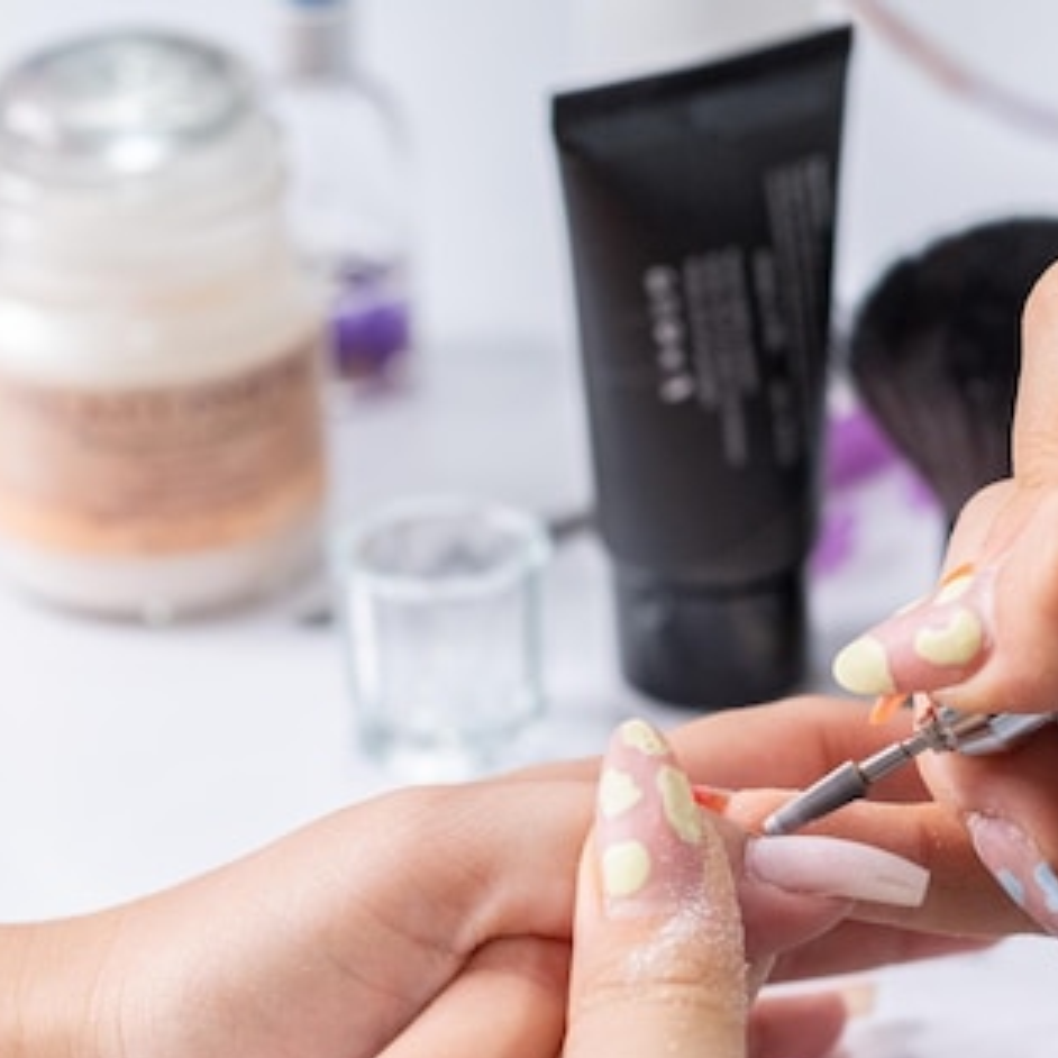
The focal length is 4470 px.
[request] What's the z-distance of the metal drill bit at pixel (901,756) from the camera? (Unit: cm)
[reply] 75.3 cm from the camera.
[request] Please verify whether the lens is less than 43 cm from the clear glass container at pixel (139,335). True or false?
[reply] False
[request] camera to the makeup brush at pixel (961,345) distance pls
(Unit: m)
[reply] It's 0.889 m away.
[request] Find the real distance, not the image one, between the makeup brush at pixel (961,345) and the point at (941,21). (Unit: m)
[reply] Roughly 0.235 m.
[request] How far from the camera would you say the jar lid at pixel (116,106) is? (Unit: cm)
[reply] It's 98.1 cm away.
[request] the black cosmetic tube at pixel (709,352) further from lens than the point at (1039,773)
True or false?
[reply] True
